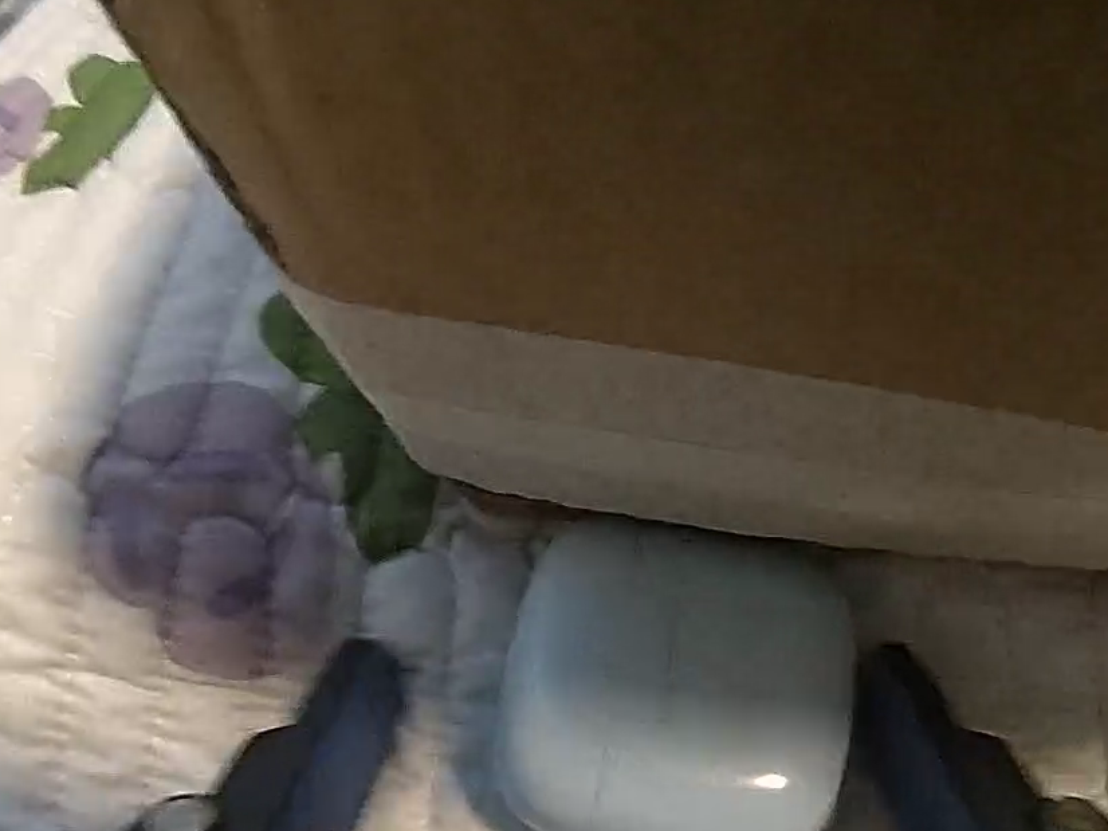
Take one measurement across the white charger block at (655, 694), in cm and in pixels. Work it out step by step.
Actual span ~ 4.8 cm
Opposite edges: (506, 675), (849, 719)
Span in the image = sqrt((849 - 506)**2 + (719 - 675)**2) = 346 px
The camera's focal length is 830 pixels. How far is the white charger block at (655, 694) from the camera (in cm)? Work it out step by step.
Depth = focal length * actual span / span in the image = 830 * 4.8 / 346 = 11.5 cm
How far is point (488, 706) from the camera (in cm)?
11.5
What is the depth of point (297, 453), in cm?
12.2
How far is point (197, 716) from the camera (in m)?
0.104
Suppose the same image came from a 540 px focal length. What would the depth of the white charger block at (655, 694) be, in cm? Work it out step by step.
Depth = focal length * actual span / span in the image = 540 * 4.8 / 346 = 7.5 cm
